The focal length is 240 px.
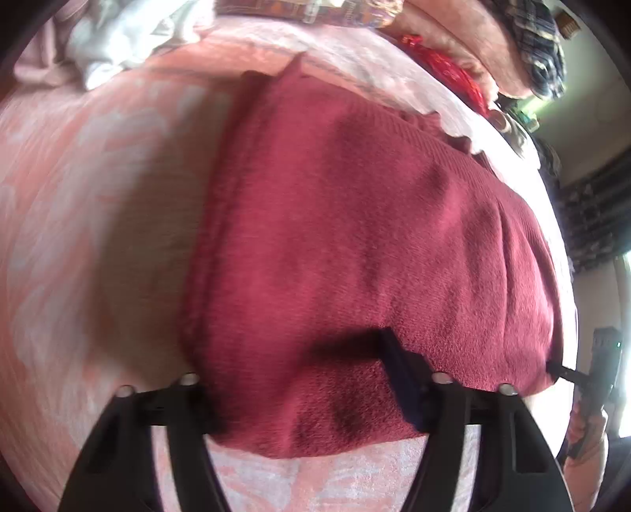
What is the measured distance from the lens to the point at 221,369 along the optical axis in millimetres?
83

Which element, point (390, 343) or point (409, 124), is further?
point (409, 124)

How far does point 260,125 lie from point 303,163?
3.3 centimetres

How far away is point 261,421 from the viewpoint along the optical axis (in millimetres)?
80

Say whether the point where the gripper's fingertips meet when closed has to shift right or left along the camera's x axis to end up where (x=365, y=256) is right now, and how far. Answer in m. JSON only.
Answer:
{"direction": "right", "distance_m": 0.026}

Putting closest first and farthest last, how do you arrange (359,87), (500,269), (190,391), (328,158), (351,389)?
(190,391) < (351,389) < (328,158) < (500,269) < (359,87)

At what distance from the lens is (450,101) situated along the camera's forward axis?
1.122 feet

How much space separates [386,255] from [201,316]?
94mm

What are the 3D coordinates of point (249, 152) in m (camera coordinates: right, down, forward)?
(-0.032, -0.057, 0.107)

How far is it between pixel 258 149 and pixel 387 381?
131mm

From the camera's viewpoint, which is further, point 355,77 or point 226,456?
point 355,77

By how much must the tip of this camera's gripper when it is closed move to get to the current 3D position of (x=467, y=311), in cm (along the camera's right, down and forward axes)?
(10.2, -0.6, 0.5)

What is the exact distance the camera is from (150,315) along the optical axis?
9.7 centimetres

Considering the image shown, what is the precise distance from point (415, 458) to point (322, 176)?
199mm

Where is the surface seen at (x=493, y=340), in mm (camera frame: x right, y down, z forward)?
(135, 55, 140)

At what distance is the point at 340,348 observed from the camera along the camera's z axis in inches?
4.10

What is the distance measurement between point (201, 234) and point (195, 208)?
0.037 metres

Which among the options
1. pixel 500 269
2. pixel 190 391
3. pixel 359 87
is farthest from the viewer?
pixel 359 87

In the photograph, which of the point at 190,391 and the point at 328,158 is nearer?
the point at 190,391

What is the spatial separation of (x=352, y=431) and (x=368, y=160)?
152mm

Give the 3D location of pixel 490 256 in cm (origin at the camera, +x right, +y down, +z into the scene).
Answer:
(14.3, -0.9, 15.9)

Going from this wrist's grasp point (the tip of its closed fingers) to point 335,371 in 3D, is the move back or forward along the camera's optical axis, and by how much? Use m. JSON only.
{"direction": "back", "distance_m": 0.030}

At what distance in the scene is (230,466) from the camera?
3.50 inches

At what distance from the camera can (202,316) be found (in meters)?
0.086

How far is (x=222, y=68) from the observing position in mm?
161

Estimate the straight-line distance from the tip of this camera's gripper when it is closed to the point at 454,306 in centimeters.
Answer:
8.8

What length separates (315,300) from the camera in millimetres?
105
